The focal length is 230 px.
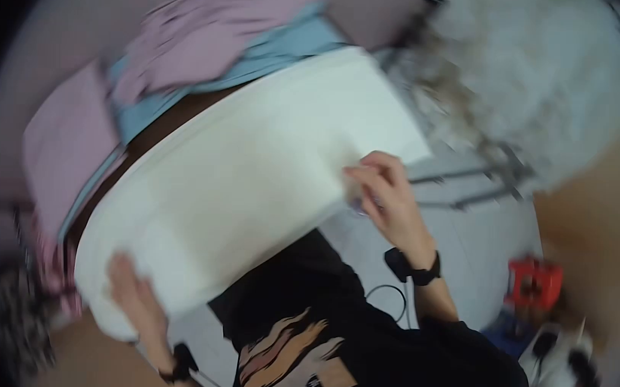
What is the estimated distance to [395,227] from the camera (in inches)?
11.39

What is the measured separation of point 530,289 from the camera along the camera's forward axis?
1266mm

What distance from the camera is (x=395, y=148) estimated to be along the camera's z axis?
0.402m

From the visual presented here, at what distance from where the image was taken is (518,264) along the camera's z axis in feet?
4.217

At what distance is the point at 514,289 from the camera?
4.259 feet

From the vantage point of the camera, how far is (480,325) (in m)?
1.308

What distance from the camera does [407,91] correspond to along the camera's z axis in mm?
1167

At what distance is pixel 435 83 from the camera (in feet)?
3.414

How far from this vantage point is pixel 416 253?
0.989ft

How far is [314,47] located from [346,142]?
19.3 centimetres

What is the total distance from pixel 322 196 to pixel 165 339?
391 mm

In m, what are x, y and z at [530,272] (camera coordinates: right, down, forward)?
(1.951, 0.674, 1.278)

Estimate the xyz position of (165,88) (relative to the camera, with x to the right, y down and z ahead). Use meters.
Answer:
(-0.257, -0.188, 0.324)

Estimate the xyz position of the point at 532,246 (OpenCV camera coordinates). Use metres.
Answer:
(1.940, 0.427, 1.299)

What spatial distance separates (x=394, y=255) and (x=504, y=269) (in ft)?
5.733
